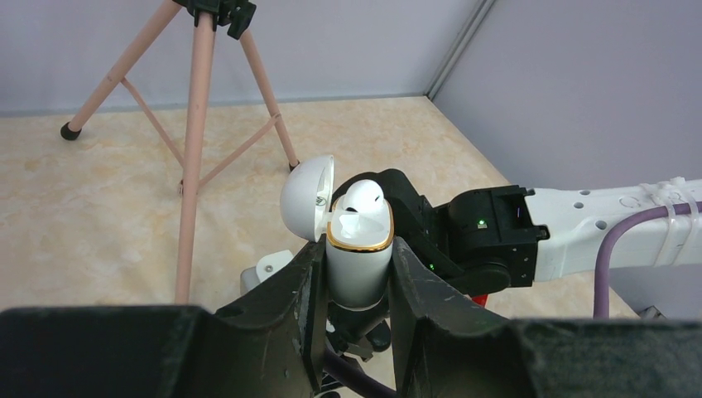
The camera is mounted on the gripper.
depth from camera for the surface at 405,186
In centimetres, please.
28 cm
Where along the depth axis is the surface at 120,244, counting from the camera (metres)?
0.42 m
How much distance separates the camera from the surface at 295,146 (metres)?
0.65 m
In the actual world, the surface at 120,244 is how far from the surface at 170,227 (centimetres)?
6 cm
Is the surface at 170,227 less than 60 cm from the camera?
yes
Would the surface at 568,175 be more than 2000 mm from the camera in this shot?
no
